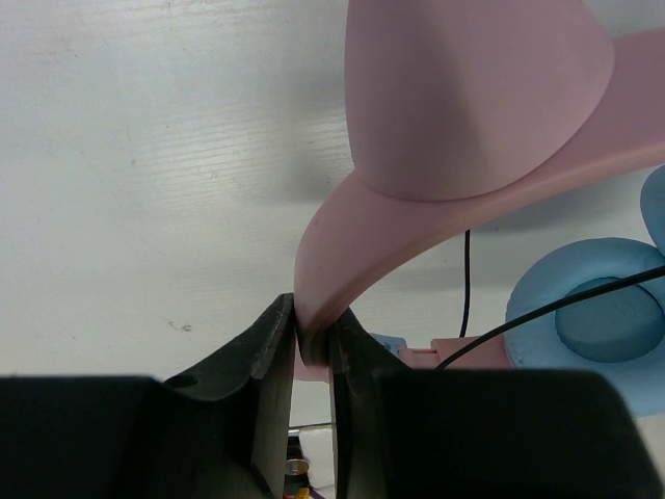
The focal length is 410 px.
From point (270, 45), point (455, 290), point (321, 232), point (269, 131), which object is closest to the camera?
point (321, 232)

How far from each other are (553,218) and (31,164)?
0.32 metres

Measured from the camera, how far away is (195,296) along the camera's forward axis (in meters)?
0.29

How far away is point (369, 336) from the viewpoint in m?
0.10

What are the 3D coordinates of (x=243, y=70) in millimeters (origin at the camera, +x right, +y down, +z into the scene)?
(-44, -96, 208)

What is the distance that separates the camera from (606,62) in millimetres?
82

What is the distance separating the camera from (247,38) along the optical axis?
200mm

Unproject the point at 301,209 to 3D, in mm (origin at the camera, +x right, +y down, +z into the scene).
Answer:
(-17, -29, 255)

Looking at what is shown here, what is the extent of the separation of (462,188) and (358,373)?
1.79 inches

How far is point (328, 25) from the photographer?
7.83 inches

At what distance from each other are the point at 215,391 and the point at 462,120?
0.239ft

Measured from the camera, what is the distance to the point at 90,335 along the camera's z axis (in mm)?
304

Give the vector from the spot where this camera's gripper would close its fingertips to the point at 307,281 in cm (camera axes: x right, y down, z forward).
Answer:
(-0.1, -1.0, -2.9)

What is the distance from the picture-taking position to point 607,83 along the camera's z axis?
8.2cm

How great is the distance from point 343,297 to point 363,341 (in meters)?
0.01

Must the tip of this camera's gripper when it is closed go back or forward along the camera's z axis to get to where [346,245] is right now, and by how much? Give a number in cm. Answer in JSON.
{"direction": "back", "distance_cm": 4.3}

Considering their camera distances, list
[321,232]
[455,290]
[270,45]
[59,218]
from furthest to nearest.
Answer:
[455,290] > [59,218] > [270,45] > [321,232]

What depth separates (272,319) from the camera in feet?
0.38

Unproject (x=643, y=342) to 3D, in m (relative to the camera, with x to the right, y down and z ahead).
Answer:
(0.137, 0.038, 0.174)

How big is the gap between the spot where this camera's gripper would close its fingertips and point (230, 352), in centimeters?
6.0

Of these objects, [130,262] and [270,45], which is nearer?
[270,45]

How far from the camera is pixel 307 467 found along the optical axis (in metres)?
0.42

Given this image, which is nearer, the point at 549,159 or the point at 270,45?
the point at 549,159

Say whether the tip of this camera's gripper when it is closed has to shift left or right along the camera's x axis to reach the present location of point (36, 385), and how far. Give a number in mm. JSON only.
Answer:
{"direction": "left", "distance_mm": 19}

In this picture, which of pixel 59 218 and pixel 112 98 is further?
pixel 59 218

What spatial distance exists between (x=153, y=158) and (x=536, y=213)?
24.2 centimetres
